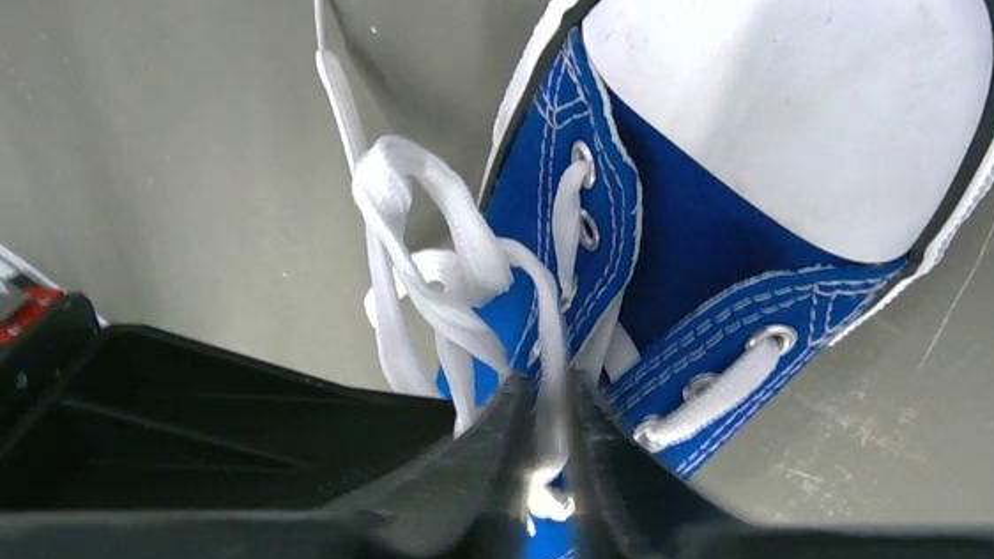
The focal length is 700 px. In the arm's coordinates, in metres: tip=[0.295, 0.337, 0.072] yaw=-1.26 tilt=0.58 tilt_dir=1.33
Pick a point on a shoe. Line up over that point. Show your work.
Shoe: pixel (768, 98)
Going straight down, the gripper lands at: (566, 361)
Gap right in the image ≈ 0.033 m
Gap up in the image ≈ 0.064 m
Image right, in the arm's axes = (cos(yaw), sin(yaw)) = (cos(-1.26), sin(-1.26)) = (0.306, -0.952)
Image up, in the arm's axes = (-sin(yaw), cos(yaw)) = (0.952, 0.306)
Move = gap right · image right + gap up · image up = 0.033 · (0.306, -0.952) + 0.064 · (0.952, 0.306) = (0.071, -0.012) m
New position = tip + move = (0.295, 0.337) + (0.071, -0.012) = (0.366, 0.325) m
Distance to move = √(0.071² + (-0.012)²) = 0.072 m
Lined up already (within 0.02 m)? 0.072 ≥ 0.02, so no
